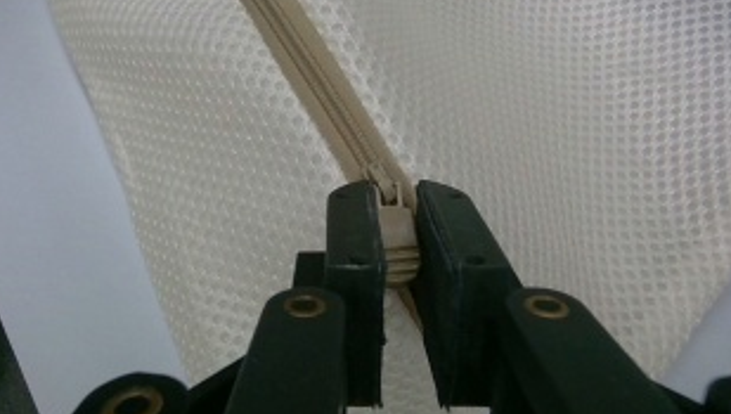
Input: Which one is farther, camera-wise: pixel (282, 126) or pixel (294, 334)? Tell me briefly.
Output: That's pixel (282, 126).
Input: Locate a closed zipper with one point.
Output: (287, 50)
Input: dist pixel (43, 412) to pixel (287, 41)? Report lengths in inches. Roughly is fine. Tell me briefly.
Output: Roughly 5 in in a straight line.
